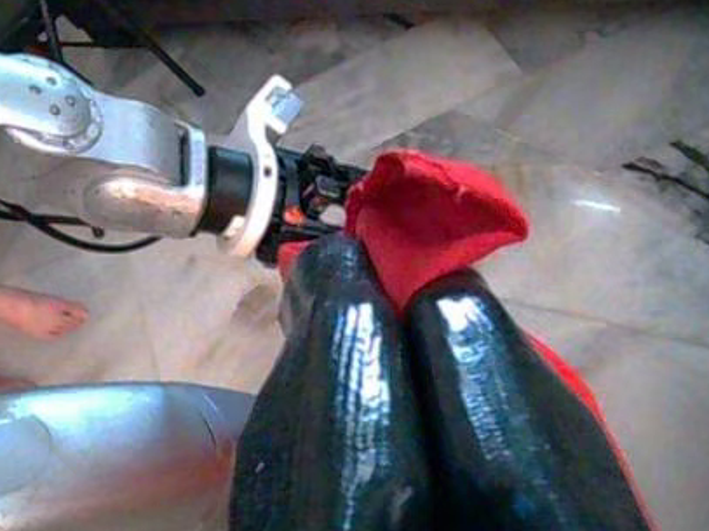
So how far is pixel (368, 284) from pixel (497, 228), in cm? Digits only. 1.8
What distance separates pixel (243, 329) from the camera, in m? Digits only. 1.182
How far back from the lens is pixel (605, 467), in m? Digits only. 0.063
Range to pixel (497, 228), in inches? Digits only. 3.2
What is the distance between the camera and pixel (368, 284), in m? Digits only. 0.072
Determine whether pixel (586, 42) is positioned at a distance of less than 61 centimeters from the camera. Nope.
